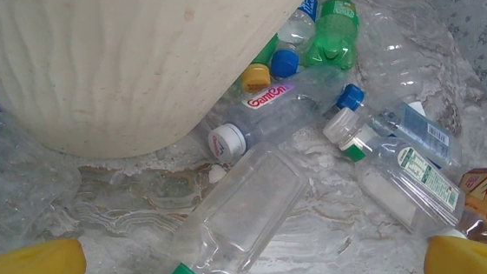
If the white cap near (225, 139) should be pushed away from the blue label near (312, 6), do the fingers go on its left or right side in the camera image?
right

From the camera's view, the space between the blue label near (312, 6) and the white cap near (225, 139) lies on which side of the white cap near (225, 139), right or left?
right

Cropping slivers off the image's lower edge, which object is lost sooner, the blue label near (312, 6) or the white cap near (225, 139)?
the white cap

